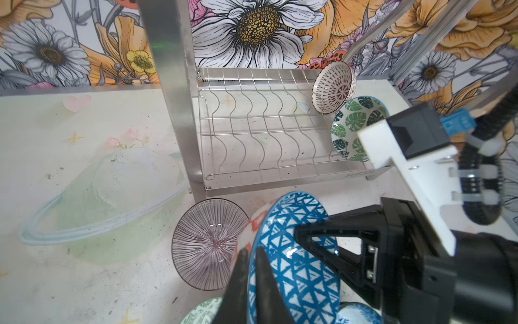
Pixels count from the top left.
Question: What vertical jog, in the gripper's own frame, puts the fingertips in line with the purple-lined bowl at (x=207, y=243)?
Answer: Down by 6.5in.

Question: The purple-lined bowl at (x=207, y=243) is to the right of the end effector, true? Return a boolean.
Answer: False

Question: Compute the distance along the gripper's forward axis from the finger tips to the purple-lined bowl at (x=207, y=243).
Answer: 5.7in.

